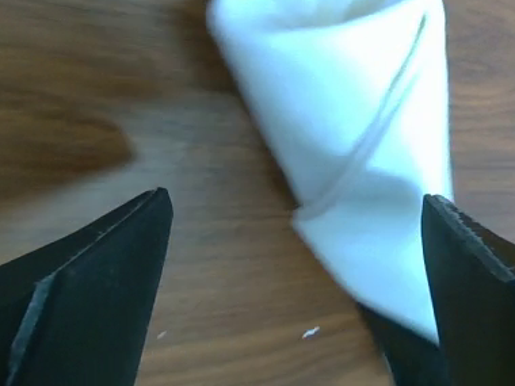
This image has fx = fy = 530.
Along the approach direction, how far must the gripper still advance to reach the napkin near (342, 99)? Round it.
Answer:
2 centimetres
For alignment with the napkin near (342, 99), is a left correction of the hand required?
a: Yes b: No
Answer:
b
